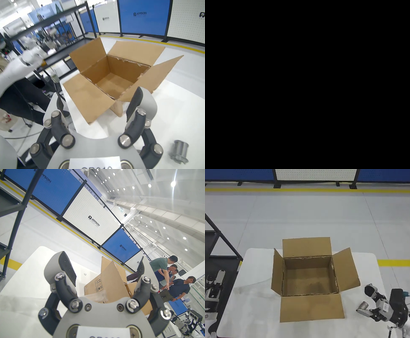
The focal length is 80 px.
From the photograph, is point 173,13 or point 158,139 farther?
point 173,13

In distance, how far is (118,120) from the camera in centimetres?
37.8

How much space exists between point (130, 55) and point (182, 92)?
0.327m

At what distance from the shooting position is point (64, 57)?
80.8cm

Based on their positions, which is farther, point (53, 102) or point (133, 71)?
point (133, 71)

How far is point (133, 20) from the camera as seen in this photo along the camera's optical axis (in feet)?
6.852

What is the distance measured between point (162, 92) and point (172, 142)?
0.230 metres

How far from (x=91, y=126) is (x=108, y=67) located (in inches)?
16.03

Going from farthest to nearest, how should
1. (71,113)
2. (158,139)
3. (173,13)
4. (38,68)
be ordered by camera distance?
1. (173,13)
2. (38,68)
3. (71,113)
4. (158,139)

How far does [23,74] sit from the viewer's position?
503 millimetres

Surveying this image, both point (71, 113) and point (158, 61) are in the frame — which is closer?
point (71, 113)

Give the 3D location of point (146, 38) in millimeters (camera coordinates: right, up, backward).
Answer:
(1337, 1337, -2141)

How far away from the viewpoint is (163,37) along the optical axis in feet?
5.781

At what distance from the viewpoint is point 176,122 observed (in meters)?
0.305

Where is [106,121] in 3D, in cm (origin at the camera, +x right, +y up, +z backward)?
(3.2, -18.4, -39.1)

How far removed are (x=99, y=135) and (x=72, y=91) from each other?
0.235 metres

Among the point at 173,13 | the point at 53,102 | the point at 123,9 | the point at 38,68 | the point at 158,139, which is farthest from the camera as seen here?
the point at 123,9

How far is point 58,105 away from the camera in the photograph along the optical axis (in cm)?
9.1

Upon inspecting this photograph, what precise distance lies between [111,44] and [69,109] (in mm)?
2519

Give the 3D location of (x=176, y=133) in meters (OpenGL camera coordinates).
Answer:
(0.300, -0.189, -0.283)

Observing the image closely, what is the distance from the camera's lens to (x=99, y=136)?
0.355m

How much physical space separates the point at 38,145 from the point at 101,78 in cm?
54.9

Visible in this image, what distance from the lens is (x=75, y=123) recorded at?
1.407ft
